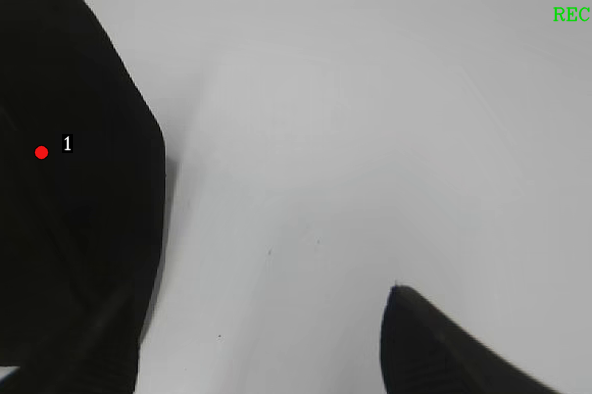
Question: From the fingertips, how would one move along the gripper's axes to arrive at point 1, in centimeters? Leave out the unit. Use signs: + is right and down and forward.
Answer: -8.0, -2.1, 8.3

